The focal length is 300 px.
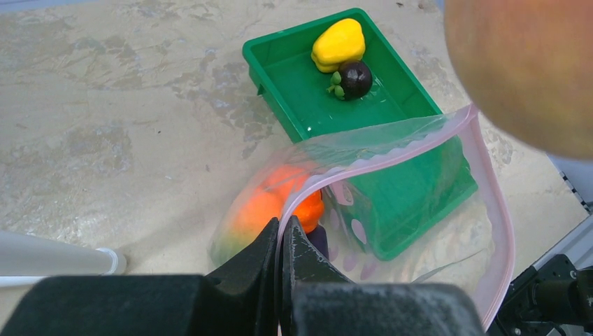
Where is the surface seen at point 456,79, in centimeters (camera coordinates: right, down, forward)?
(32.5, -19.1, 62.5)

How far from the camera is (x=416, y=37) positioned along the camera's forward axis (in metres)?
0.638

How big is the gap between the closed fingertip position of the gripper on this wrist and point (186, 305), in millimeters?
118

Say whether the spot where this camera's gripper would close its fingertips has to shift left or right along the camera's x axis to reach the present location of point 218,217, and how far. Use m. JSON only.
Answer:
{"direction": "left", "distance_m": 0.104}

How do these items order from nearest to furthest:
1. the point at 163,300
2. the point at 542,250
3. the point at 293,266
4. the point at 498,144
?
the point at 163,300
the point at 293,266
the point at 542,250
the point at 498,144

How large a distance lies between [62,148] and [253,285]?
0.440m

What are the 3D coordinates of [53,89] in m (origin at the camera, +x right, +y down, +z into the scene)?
(-0.342, -0.112, 0.410)

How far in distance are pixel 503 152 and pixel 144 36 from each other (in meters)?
0.683

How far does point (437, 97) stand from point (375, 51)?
163 millimetres

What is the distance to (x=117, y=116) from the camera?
419 millimetres

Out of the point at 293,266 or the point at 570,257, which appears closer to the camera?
the point at 293,266

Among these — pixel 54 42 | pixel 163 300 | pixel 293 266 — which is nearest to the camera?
pixel 163 300

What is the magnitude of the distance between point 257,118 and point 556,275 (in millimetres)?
567

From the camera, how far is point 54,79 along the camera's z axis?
41.5cm

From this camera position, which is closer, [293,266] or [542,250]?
[293,266]

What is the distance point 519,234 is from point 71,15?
2.700 feet

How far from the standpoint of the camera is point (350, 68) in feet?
1.578

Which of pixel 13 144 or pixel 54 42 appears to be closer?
pixel 13 144

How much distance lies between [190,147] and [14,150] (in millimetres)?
209

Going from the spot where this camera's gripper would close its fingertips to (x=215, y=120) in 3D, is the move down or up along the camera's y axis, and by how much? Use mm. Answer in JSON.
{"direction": "up", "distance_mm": 100}

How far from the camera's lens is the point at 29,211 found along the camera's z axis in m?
0.354

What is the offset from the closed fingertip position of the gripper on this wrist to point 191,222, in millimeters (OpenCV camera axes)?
(-136, 45, 248)

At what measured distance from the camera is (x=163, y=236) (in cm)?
38.2

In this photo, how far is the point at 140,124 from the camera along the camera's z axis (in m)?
0.424

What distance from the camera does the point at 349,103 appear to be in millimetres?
526

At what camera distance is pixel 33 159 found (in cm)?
37.3

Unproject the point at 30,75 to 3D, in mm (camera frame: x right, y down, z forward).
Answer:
(-372, -131, 408)
